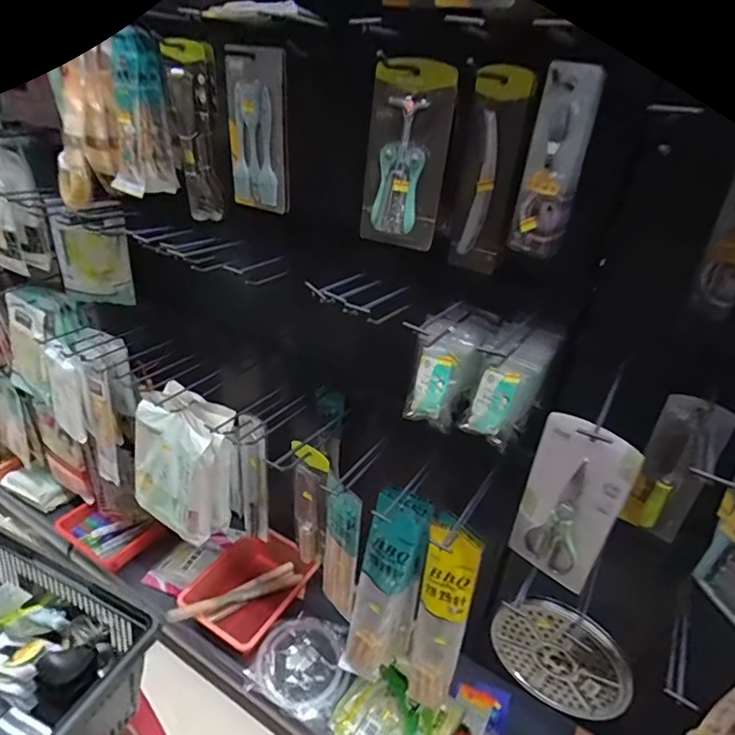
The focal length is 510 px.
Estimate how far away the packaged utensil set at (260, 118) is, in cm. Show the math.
Endpoints: (255, 46), (260, 209)
Actual span ≈ 25.9 cm
Span in the image = √((260 - 255)² + (209 - 46)²) = 163 px
Distance from the camera = focal length × actual span / span in the image = 510 × 25.9 / 163 = 81.0 cm
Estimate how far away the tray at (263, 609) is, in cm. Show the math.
Endpoints: (289, 539), (213, 634)
Actual span ≈ 36.2 cm
Span in the image = √((289 - 213)² + (634 - 539)²) = 122 px
Distance from the camera = focal length × actual span / span in the image = 510 × 36.2 / 122 = 151.3 cm
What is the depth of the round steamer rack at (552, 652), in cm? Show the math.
Endpoints: (495, 615), (631, 701)
Actual span ≈ 26.8 cm
Span in the image = √((631 - 495)² + (701 - 615)²) = 161 px
Distance from the camera = focal length × actual span / span in the image = 510 × 26.8 / 161 = 84.9 cm
